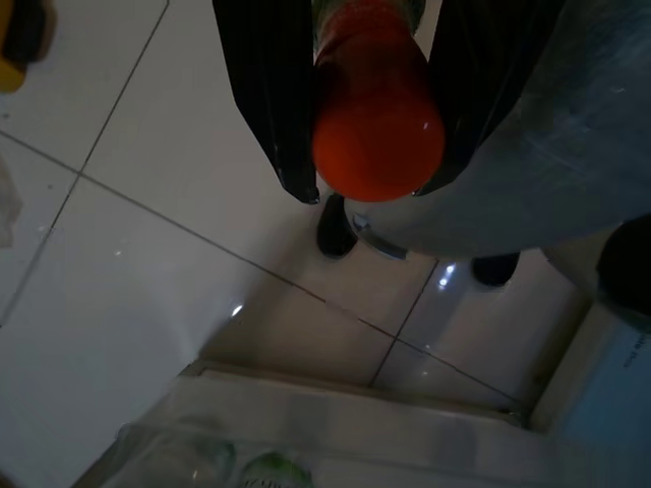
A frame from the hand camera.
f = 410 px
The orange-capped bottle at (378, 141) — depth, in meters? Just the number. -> 0.07
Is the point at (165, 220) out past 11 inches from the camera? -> yes
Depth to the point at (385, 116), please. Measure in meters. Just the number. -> 0.07
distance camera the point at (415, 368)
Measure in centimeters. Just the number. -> 60
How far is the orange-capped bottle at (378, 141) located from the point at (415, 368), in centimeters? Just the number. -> 57
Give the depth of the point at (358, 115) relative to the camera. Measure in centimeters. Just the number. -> 7
